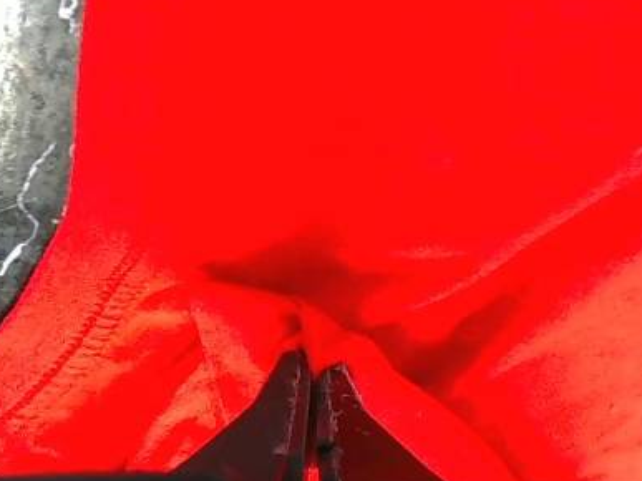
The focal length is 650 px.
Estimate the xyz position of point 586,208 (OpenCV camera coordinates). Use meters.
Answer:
(0.066, -0.008, 0.162)

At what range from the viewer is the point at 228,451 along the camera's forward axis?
85 mm

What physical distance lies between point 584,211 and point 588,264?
0.68 inches

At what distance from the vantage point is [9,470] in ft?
0.592

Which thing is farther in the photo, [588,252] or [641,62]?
[588,252]

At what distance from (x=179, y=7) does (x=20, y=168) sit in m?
0.049

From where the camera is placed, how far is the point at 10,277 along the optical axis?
152 millimetres

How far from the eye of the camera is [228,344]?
6.02 inches

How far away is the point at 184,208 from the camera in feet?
0.477

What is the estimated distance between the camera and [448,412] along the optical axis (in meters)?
0.187

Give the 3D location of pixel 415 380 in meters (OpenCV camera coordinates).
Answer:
(0.028, 0.041, 0.189)

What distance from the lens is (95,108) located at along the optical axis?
13.1 centimetres

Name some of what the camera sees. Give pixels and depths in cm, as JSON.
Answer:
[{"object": "red t-shirt", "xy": [488, 97], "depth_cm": 14.2}]

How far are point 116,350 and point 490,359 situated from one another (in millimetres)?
104

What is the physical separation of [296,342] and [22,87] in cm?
7.9

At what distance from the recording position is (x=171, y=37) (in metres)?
0.124

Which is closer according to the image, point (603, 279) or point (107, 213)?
point (107, 213)
